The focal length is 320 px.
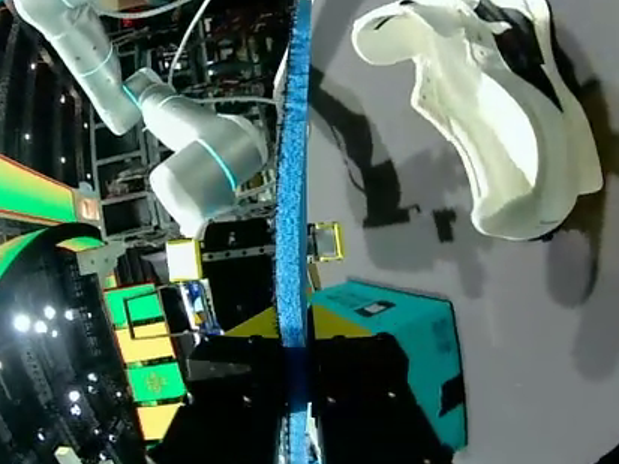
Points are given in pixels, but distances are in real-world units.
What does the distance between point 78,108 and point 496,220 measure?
6.86 metres

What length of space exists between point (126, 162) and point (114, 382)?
5.27 meters

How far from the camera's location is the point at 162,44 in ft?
6.95

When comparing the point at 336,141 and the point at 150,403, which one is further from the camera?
the point at 150,403

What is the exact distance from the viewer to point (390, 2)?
13.33 inches

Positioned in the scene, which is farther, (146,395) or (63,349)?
(146,395)

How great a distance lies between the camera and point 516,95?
150 mm

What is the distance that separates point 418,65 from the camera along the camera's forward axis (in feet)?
0.68

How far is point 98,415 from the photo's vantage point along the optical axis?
4.27 m

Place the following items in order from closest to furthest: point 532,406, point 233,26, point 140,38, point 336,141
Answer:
point 532,406 → point 336,141 → point 140,38 → point 233,26

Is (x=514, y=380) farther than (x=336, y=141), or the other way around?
(x=336, y=141)

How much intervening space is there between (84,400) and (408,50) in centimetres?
662.0

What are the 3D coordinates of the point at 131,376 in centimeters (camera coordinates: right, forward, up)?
(-351.3, 515.2, -300.6)

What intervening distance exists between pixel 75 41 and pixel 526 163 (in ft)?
1.94

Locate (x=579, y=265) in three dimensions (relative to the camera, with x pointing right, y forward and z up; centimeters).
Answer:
(24.2, 20.9, -4.1)

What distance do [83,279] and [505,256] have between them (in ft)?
20.77

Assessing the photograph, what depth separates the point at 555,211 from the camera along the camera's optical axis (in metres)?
0.17

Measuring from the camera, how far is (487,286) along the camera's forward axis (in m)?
0.34

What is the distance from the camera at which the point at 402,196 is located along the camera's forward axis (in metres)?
0.46

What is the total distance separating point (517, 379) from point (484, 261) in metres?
0.17

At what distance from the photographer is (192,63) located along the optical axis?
228.0 cm

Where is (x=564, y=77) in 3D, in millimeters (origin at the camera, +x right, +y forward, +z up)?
(210, 173, 118)

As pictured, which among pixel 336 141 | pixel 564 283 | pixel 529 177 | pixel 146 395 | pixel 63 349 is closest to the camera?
pixel 529 177
